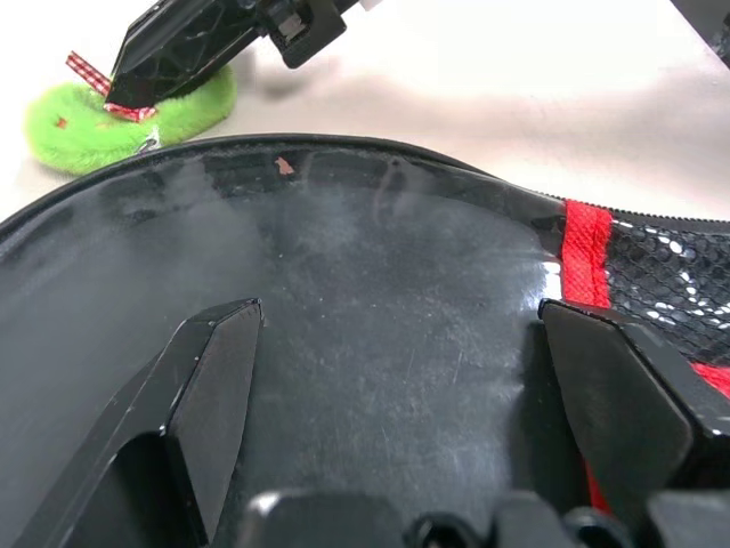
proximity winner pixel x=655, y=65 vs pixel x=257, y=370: Pixel x=257, y=370.
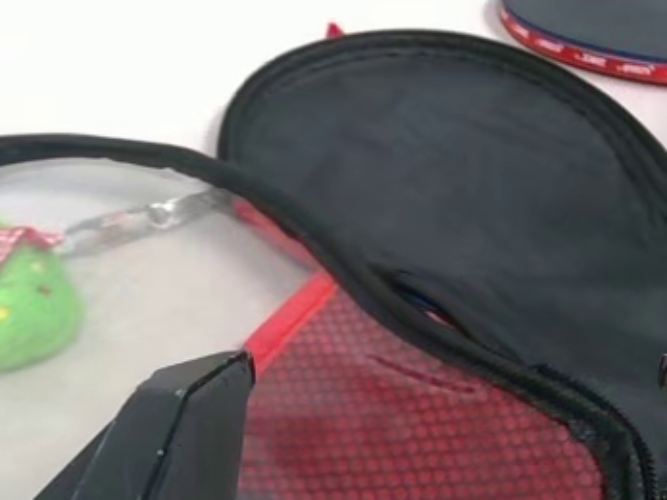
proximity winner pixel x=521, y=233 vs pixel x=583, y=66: Pixel x=521, y=233.
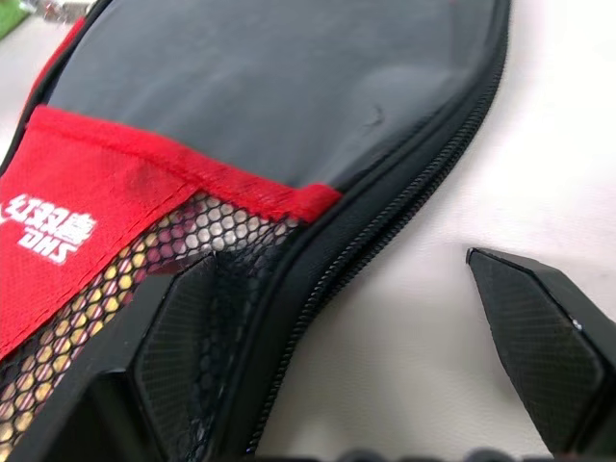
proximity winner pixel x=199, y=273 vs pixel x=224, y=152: Pixel x=199, y=273.
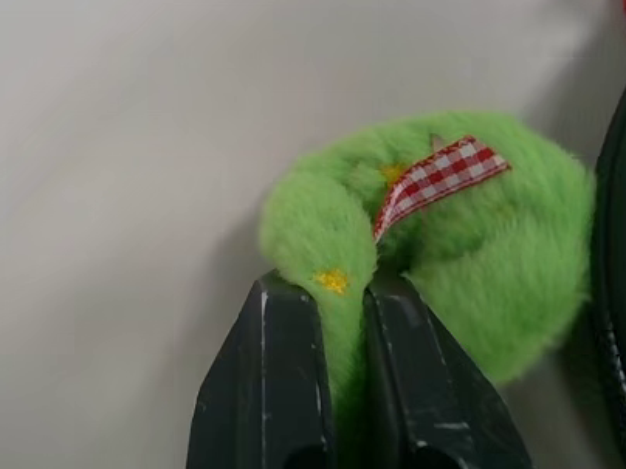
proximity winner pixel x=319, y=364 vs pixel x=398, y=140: Pixel x=319, y=364.
